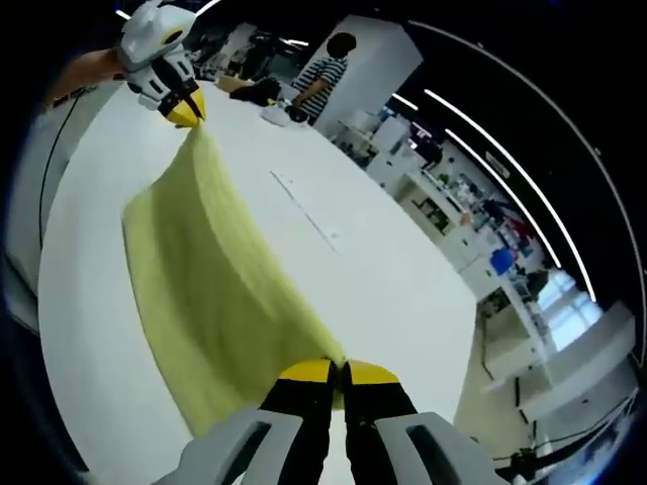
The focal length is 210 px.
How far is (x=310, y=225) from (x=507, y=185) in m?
5.387

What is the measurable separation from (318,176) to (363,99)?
2653 mm

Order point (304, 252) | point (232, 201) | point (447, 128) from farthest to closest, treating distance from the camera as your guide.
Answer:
point (447, 128), point (304, 252), point (232, 201)

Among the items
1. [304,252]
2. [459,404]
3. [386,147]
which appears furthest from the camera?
[386,147]

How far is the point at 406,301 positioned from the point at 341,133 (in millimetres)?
2678

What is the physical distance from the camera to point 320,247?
426 mm

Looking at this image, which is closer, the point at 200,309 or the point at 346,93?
the point at 200,309

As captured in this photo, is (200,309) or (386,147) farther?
(386,147)

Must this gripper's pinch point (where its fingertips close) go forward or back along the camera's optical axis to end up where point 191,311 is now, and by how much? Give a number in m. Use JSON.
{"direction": "forward", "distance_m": 0.038}

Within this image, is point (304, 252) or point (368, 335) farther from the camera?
point (304, 252)

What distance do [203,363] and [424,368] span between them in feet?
1.221

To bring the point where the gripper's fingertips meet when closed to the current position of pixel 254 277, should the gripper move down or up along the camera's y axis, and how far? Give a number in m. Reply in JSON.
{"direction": "up", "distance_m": 0.042}

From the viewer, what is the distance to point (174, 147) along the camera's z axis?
1.197 feet

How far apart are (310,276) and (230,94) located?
117.3cm

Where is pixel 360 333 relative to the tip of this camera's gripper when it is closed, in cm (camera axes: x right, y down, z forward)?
(3.1, 6.8, 20.1)

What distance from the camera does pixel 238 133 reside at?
1.881 ft

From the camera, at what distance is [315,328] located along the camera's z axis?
122 millimetres

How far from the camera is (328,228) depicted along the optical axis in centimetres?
48.2

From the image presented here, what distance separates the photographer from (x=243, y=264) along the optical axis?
0.138 metres

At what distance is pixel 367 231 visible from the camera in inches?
22.96

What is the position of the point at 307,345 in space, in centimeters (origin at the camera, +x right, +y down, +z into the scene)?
(-1.6, 5.2, 12.0)

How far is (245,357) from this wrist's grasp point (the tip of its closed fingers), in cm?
8.6

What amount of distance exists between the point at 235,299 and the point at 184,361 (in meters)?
0.111

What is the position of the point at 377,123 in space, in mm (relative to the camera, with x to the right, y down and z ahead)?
(519, -1608, 2182)

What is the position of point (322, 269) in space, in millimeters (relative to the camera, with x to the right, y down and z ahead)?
(-20, 21, 384)

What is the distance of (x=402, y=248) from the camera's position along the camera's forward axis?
0.651 m

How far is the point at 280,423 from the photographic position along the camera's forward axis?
51mm
